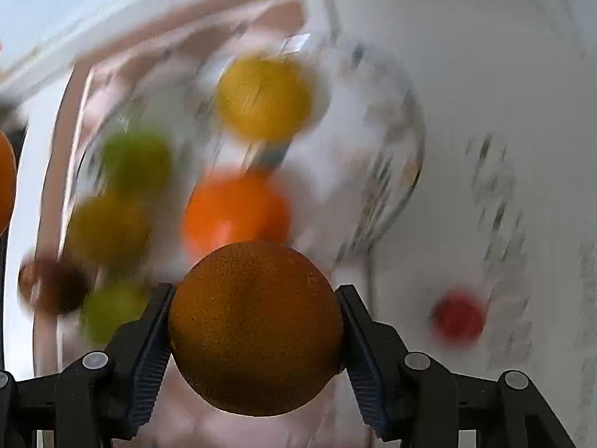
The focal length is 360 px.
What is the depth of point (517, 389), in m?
0.056
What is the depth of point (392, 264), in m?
0.201
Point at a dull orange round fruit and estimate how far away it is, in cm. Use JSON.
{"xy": [255, 322], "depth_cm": 8.5}
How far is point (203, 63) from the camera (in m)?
0.302
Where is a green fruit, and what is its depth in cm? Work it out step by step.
Pixel: (134, 156)
Opposite edges: (131, 128), (142, 193)
Size in the image = √((142 - 131)² + (193 - 128)²) = 66 px
Real size ≈ 4.6 cm
Distance = focal length · real size / size in the image = 360 · 4.6 / 66 = 25.1 cm
